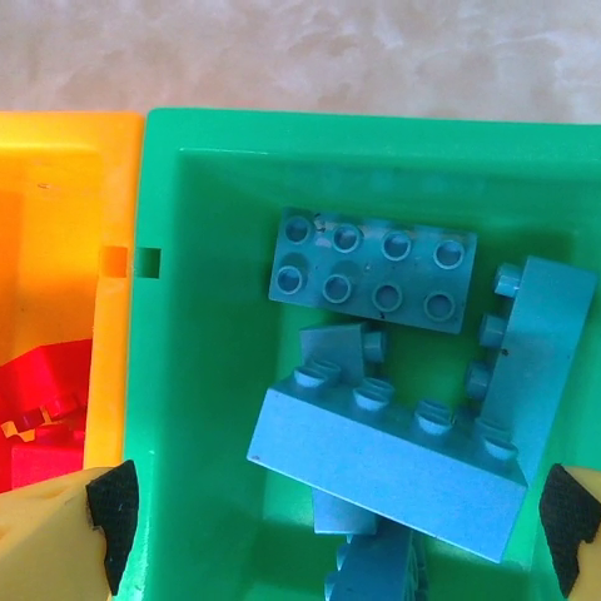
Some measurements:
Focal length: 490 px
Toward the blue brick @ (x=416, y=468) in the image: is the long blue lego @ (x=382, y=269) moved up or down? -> down
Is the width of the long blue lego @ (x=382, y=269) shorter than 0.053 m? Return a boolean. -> True
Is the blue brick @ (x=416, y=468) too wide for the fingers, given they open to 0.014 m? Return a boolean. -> True
